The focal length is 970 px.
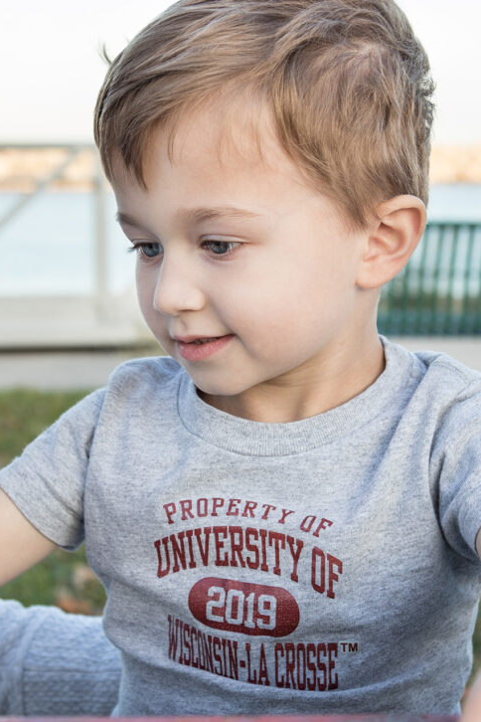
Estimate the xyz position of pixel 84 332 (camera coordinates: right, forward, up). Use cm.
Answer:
(-103, 646, 19)

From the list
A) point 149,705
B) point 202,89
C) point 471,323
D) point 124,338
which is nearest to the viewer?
point 202,89

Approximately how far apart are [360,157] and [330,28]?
178 mm

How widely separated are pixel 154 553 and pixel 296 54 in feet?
2.32

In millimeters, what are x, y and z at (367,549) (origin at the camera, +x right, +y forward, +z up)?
(167, 1266, -248)

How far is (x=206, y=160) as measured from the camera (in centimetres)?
117

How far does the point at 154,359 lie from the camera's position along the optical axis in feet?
5.20

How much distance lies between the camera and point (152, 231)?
120 centimetres

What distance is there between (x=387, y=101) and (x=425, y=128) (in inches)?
6.6

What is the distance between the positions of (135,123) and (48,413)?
3768 mm

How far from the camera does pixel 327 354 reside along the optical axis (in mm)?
1375

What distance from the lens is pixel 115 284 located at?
22.0 feet

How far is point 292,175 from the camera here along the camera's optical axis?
1.20 meters

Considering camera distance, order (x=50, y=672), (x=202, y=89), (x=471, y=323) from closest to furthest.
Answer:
(x=202, y=89) < (x=50, y=672) < (x=471, y=323)

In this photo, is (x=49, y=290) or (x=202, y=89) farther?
(x=49, y=290)

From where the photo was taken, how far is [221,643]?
1320 mm

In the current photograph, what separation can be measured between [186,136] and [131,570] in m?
0.62

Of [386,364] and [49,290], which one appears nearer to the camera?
[386,364]

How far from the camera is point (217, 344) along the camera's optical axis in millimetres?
1230

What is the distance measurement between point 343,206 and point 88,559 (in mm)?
667

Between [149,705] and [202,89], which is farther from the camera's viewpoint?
[149,705]

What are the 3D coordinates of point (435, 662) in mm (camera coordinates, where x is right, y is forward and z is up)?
(274, 1343, -422)

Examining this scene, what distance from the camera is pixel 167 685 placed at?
4.59 feet
